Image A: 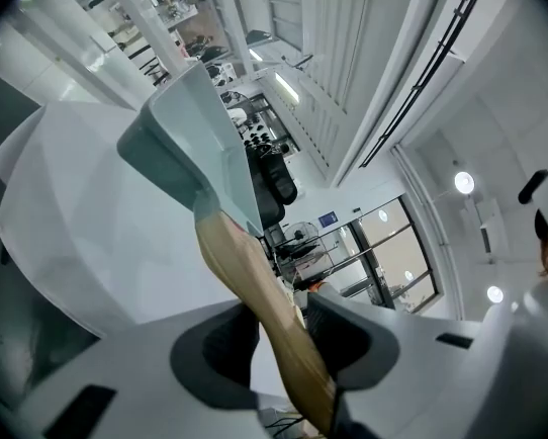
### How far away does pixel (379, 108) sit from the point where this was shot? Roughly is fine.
Roughly 4 ft from the viewpoint.

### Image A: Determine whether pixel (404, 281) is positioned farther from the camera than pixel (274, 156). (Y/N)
Y

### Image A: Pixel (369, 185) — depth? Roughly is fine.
Depth: 12 ft.

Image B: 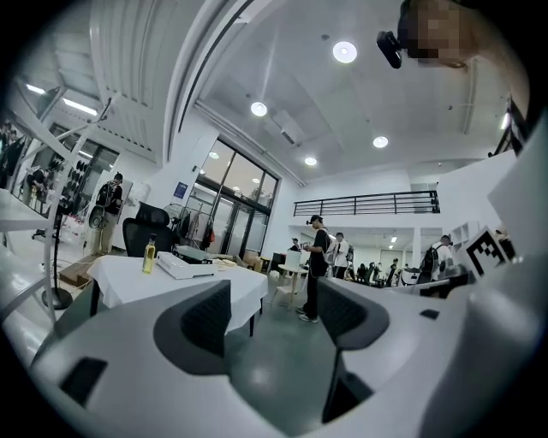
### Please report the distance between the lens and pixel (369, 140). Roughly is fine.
Pixel (369, 140) sits about 13 ft away.

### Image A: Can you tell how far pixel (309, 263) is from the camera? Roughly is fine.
11 ft from the camera.

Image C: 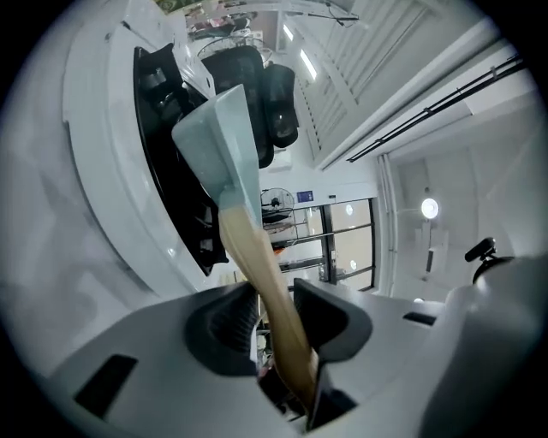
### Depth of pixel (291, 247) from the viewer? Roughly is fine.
I'd estimate 12 ft.

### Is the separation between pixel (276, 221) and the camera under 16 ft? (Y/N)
Y

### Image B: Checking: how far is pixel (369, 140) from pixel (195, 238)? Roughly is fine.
Somewhere around 23 ft.

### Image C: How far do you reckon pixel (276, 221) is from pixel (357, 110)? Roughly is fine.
About 9 ft apart.

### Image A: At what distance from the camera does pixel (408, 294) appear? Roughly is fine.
Pixel (408, 294) sits about 11 ft away.

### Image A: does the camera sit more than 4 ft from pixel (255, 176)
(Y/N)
N

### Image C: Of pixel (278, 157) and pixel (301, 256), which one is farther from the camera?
Pixel (301, 256) sits farther back.

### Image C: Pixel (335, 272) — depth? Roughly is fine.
Around 12 ft.

